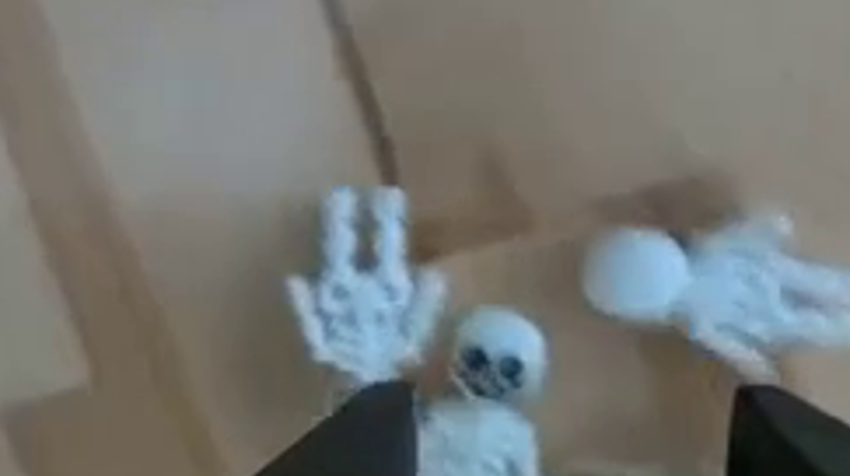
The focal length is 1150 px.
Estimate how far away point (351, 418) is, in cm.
9.7
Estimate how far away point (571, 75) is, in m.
0.149
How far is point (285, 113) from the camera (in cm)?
14.7
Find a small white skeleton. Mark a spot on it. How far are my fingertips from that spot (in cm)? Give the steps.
Where the fingertips would meet: at (606, 455), depth: about 10.9 cm
Small white skeleton: at (753, 299), depth: about 14.3 cm
Forward = object depth - fingertip depth = 14.3 - 10.9 = 3.4 cm
Right of the fingertips: about 2.2 cm
Down from the fingertips: about -1.4 cm
Straight-line distance = sqrt(forward^2 + right^2 + down^2) = sqrt(3.4^2 + 2.2^2 + (-1.4)^2) = 4.3 cm
